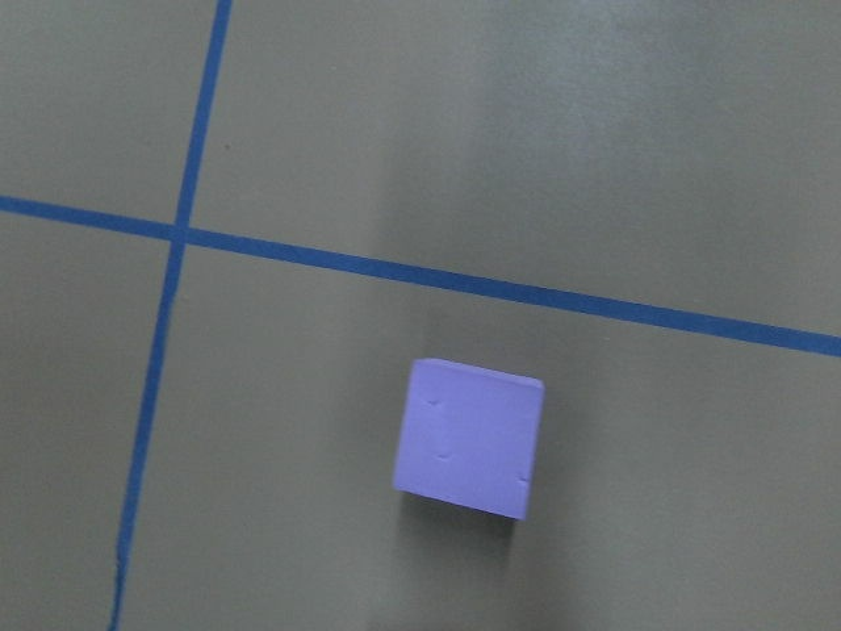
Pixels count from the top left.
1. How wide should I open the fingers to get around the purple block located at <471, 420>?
6.1 cm
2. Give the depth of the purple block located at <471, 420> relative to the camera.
27.6 cm
